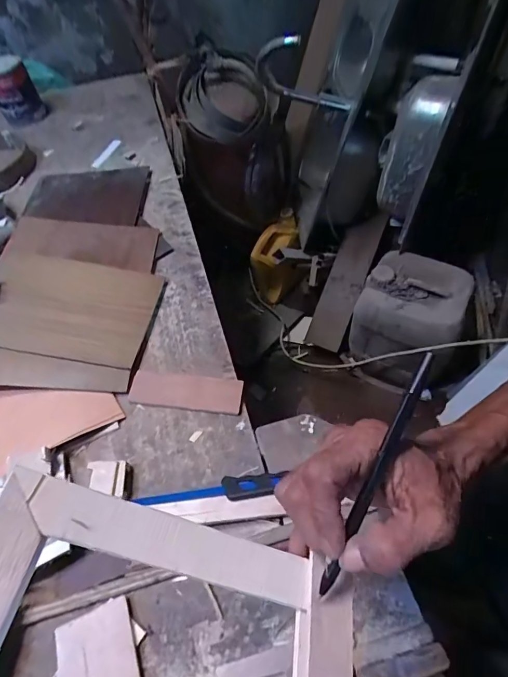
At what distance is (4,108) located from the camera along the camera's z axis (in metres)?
0.99

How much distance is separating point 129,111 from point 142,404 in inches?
34.33

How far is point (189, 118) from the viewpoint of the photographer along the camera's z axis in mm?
1090

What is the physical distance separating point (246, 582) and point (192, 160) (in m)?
1.19

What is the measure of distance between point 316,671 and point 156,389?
0.42 meters

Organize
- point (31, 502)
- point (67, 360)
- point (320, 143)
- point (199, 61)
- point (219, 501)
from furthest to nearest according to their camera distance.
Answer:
point (320, 143)
point (199, 61)
point (67, 360)
point (219, 501)
point (31, 502)

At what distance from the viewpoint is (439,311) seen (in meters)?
1.07

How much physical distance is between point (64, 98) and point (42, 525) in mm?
1227

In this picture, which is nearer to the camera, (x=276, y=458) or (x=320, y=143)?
(x=276, y=458)

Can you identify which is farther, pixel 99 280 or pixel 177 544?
pixel 99 280

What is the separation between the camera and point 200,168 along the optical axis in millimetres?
1224

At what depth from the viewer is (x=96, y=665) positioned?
0.40 m

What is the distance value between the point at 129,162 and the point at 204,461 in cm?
69.9

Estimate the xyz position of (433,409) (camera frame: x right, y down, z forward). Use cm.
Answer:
(56.4, 22.2, 125.1)

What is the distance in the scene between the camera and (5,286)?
0.64 metres

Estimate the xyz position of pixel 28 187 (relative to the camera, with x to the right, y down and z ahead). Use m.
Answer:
(-0.535, -0.358, 0.948)

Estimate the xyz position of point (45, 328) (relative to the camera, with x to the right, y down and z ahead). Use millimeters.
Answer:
(-323, -16, 619)

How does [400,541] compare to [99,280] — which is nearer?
[400,541]

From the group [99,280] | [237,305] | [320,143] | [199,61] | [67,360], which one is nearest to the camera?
[67,360]

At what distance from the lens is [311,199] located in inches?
59.36

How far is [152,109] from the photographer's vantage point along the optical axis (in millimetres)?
1091

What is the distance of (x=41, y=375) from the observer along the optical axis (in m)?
0.58

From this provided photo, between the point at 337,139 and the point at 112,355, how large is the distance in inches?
38.84
